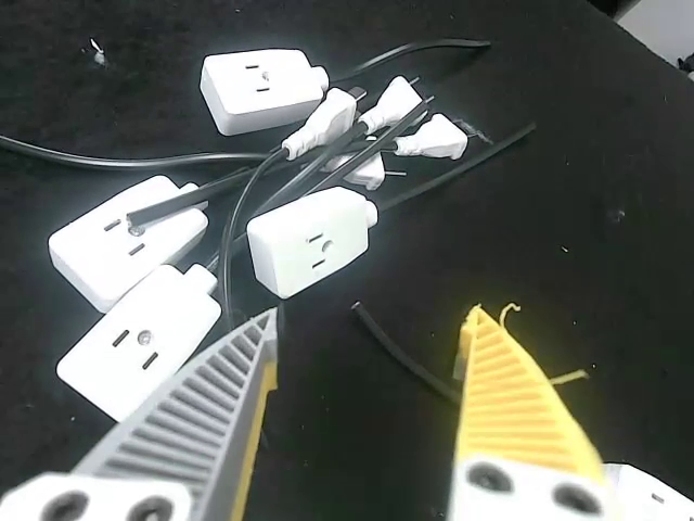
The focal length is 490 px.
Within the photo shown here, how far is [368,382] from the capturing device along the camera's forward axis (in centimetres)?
20.7

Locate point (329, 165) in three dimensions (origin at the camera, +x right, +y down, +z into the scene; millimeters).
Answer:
(-2, -39, 221)

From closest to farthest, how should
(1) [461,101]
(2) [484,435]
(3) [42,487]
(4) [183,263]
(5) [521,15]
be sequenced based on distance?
(3) [42,487], (2) [484,435], (4) [183,263], (1) [461,101], (5) [521,15]

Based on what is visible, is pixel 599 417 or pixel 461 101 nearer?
pixel 599 417

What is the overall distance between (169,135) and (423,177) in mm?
122

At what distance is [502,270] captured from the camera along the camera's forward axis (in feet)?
0.825

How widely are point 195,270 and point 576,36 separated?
317mm

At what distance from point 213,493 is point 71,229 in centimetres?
13.2

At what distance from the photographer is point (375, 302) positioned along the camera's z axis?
22.1cm

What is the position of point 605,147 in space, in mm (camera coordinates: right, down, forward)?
(172, -67, 314)

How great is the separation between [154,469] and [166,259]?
11.4cm

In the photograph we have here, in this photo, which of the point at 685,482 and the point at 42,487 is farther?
the point at 685,482

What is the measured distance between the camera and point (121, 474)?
7.6 cm

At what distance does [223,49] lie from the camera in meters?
0.243

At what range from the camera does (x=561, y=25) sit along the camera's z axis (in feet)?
1.133

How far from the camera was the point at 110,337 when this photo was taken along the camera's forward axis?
16.4cm

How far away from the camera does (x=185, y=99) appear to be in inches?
8.88

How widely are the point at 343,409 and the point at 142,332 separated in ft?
0.274

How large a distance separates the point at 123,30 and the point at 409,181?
151mm

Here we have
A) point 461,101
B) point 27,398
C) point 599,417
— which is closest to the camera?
point 27,398

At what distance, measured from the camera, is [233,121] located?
8.33 inches

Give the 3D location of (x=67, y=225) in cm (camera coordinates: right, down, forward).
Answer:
(-9.4, -1.0, 17.6)

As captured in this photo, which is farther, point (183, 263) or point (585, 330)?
point (585, 330)
